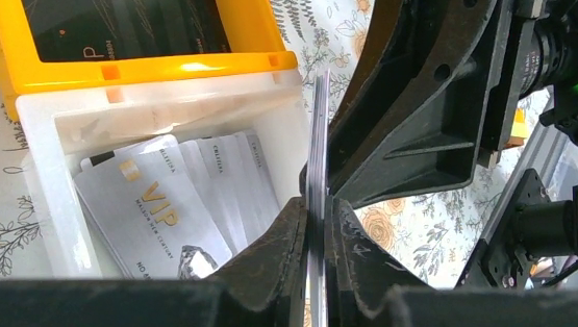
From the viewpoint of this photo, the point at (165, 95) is 8.1 inches away.
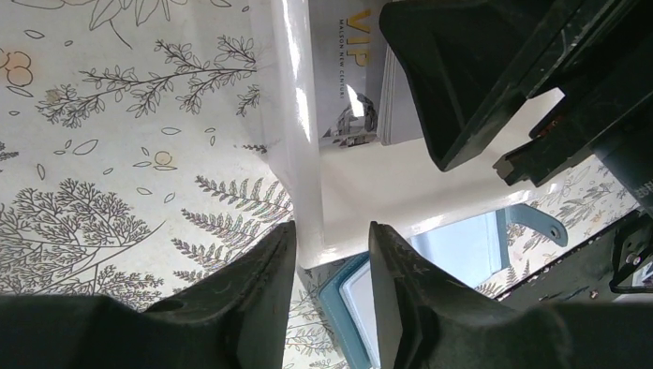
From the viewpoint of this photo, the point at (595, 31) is 3.6 inches away.
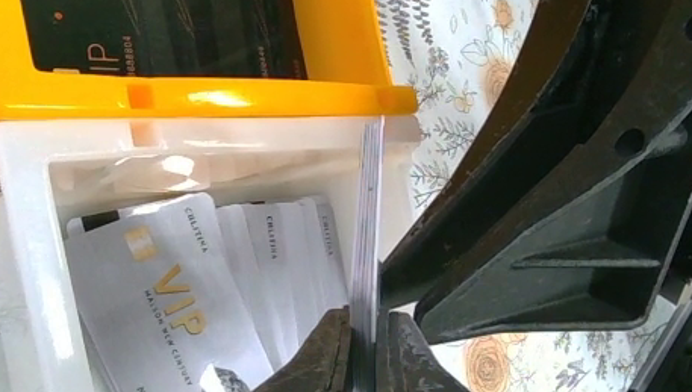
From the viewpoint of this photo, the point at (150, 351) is 9.2 inches away.
